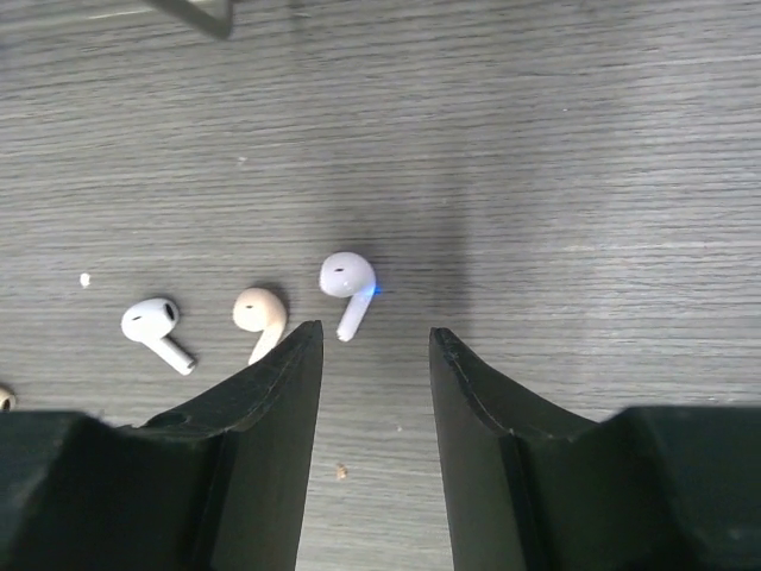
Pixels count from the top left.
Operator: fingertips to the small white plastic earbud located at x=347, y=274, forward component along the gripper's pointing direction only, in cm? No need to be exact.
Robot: 2 cm from the fingertips.
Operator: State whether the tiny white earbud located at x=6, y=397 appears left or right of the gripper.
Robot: Hmm, left.
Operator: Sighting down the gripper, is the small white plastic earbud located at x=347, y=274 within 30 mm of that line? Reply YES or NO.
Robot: YES
